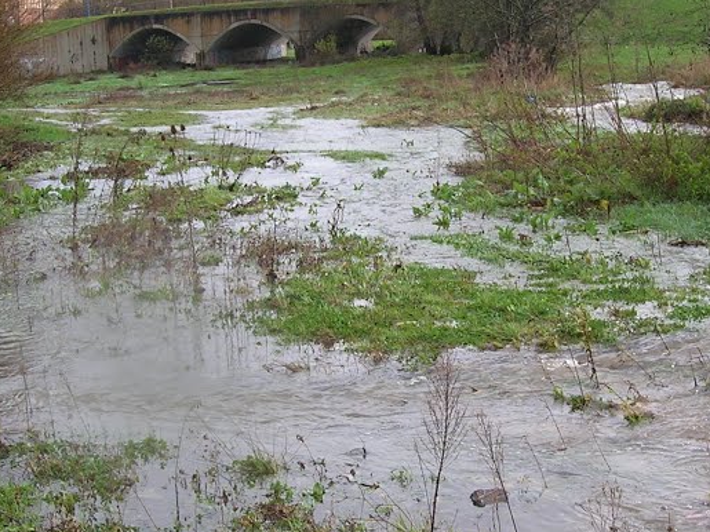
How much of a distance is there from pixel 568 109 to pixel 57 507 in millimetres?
21088

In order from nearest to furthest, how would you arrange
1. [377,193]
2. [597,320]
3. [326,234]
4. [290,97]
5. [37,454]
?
1. [37,454]
2. [597,320]
3. [326,234]
4. [377,193]
5. [290,97]

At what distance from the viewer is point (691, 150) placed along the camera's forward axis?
15.5 meters

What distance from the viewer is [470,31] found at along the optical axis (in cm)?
4997

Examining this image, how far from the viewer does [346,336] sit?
948cm

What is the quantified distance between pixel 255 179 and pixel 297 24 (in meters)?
56.2

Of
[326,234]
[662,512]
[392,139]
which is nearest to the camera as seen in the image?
[662,512]

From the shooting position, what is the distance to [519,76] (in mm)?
20809

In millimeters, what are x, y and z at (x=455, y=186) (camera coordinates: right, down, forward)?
(1540, -1211, 17226)

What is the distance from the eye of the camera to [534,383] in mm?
8130

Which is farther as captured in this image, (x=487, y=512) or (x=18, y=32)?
(x=18, y=32)

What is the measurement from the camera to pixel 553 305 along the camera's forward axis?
10.1 m

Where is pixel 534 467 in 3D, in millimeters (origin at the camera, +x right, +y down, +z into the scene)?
(1047, 1178, 6563)

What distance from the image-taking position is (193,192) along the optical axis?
17.0m

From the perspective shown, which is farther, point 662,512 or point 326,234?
point 326,234

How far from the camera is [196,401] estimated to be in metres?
8.21

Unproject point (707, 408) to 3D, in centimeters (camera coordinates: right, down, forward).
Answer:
(236, 95, 744)

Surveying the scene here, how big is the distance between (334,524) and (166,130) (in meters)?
24.4

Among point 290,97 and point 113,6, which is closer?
point 290,97

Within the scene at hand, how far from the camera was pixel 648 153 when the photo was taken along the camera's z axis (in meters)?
15.5

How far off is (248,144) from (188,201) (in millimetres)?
9611

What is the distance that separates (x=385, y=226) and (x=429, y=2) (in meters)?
43.8

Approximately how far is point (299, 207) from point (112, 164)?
5843mm
